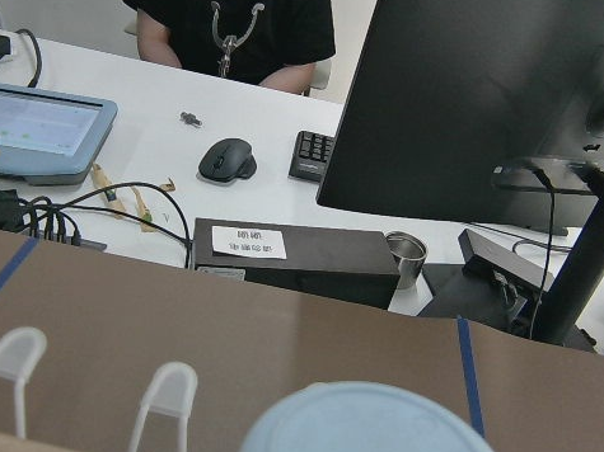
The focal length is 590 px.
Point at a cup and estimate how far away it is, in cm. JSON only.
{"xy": [408, 252], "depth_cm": 74.8}
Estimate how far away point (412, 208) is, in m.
0.62
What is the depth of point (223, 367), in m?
0.46
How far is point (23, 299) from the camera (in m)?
0.47
